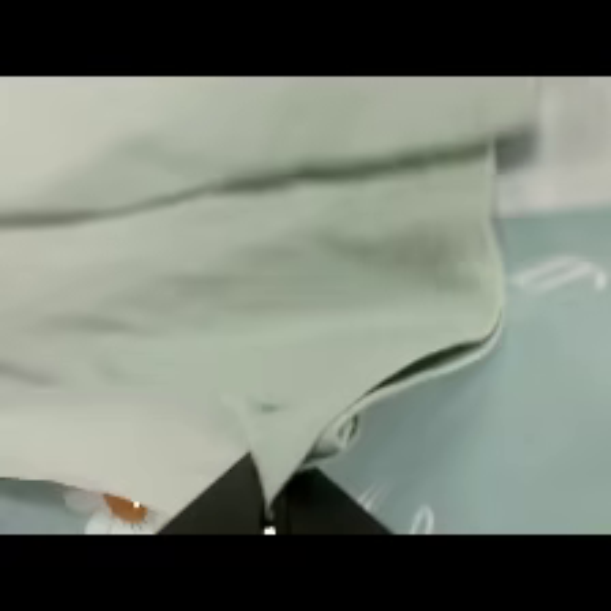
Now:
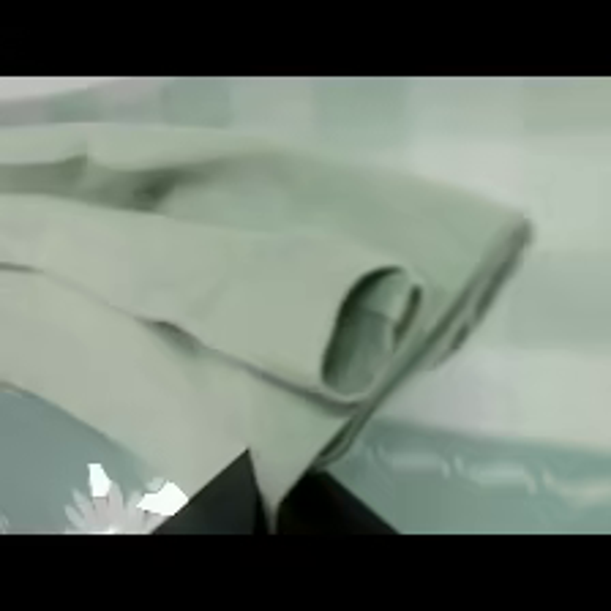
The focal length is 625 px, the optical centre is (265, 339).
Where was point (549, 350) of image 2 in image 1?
out of view
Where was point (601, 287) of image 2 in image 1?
out of view
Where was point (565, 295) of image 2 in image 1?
out of view
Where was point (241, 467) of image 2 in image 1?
on the gripper
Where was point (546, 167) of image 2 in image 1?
out of view
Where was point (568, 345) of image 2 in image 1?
out of view
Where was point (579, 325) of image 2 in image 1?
out of view
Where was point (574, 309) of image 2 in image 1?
out of view
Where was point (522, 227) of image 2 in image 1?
out of view
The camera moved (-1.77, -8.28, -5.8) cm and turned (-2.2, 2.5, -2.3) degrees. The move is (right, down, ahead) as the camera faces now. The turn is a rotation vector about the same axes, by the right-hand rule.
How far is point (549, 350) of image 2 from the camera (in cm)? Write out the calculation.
In image 1: out of view, so can't triangulate
Depth ≈ 23.5 cm
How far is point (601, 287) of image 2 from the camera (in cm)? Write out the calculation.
In image 1: out of view, so can't triangulate
Depth ≈ 21.8 cm
